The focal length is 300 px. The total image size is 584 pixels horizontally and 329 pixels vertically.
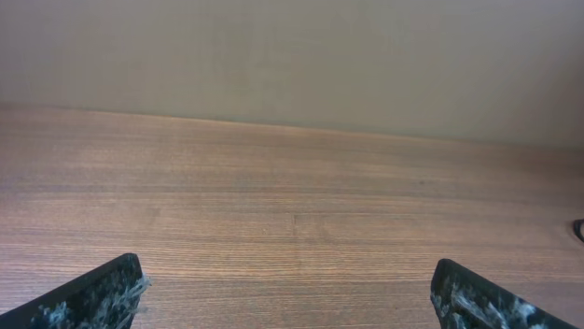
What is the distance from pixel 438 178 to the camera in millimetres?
524

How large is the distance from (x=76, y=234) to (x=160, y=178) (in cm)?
12.6

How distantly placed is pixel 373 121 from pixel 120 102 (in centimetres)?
51.1

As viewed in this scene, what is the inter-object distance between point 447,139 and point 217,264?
0.590 metres

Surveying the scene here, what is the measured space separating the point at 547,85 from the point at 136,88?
85.2cm

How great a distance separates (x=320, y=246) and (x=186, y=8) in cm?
44.4

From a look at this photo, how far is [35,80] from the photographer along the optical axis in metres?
0.536

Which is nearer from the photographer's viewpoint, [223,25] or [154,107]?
[223,25]

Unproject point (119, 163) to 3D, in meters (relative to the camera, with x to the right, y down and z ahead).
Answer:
(-0.248, -0.002, 0.433)

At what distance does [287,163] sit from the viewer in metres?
0.499

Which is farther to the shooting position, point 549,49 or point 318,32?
point 549,49

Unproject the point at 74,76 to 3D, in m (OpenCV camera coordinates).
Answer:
(-0.394, -0.159, 0.540)

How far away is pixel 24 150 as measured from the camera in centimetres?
42.5

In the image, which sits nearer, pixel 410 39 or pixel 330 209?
pixel 330 209

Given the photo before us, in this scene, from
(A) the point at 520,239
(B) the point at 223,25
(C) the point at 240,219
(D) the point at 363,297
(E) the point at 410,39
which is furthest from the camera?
(E) the point at 410,39

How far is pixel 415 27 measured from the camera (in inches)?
22.04

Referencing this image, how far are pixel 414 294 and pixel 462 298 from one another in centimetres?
25.6

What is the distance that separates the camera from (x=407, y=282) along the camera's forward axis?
1.039ft

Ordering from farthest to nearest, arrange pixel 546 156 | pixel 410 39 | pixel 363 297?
pixel 546 156 → pixel 410 39 → pixel 363 297

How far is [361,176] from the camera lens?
0.495 m

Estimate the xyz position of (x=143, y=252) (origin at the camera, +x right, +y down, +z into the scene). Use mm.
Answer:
(-150, 89, 303)

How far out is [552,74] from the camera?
0.638m

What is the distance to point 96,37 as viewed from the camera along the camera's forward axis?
1.684 ft
